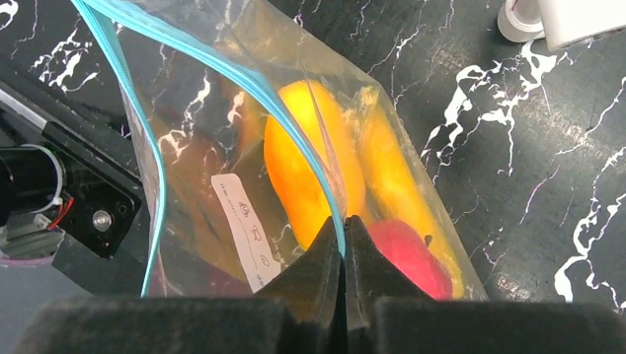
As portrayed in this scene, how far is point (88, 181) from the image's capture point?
42.5 cm

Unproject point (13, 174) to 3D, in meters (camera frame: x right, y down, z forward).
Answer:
(-0.248, -0.003, 0.376)

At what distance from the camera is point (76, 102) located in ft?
1.396

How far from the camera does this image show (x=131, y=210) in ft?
1.367

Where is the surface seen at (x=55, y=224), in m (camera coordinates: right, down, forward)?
(-0.248, 0.046, 0.436)

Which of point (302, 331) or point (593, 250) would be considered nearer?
point (302, 331)

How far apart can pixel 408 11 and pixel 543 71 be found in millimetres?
114

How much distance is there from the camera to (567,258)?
319 millimetres

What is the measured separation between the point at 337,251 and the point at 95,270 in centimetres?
40.4

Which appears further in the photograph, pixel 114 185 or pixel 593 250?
pixel 114 185

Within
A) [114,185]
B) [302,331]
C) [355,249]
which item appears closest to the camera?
[302,331]

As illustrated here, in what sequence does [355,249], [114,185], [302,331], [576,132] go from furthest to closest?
1. [114,185]
2. [576,132]
3. [355,249]
4. [302,331]

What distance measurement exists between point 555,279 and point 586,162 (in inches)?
3.75

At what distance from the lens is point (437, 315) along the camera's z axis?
0.110ft

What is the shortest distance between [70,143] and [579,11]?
0.438 metres

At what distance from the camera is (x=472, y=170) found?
33.1cm

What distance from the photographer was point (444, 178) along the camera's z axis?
13.30 inches

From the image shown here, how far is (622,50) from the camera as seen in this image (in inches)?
11.49

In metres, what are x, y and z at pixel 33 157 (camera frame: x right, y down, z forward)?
(-0.249, -0.018, 0.402)

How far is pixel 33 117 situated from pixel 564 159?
0.489m

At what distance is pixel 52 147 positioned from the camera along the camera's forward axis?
428mm

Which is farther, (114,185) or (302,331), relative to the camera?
(114,185)

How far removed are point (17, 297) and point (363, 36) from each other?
0.442 metres
